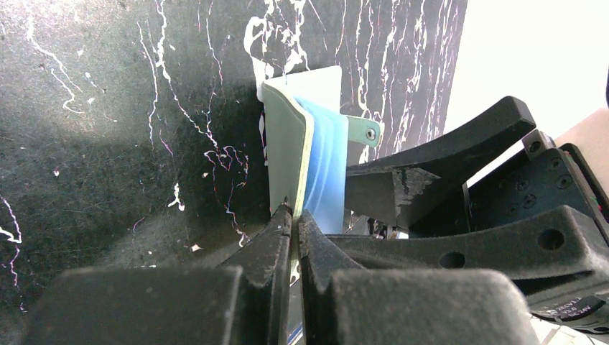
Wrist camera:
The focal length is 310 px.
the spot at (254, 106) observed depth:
18.6 cm
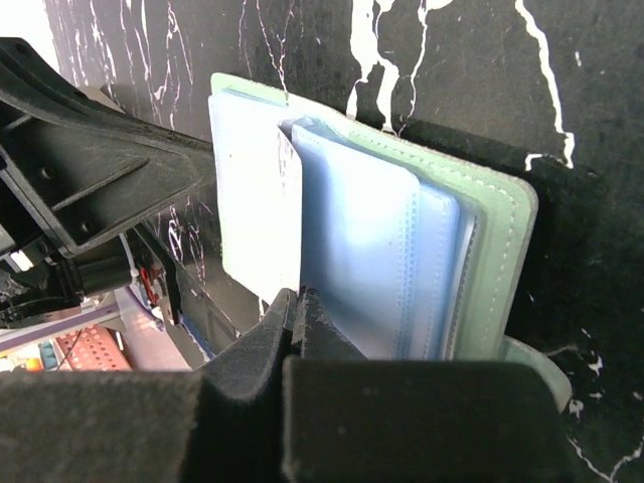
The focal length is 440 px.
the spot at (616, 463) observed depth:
9.6 cm
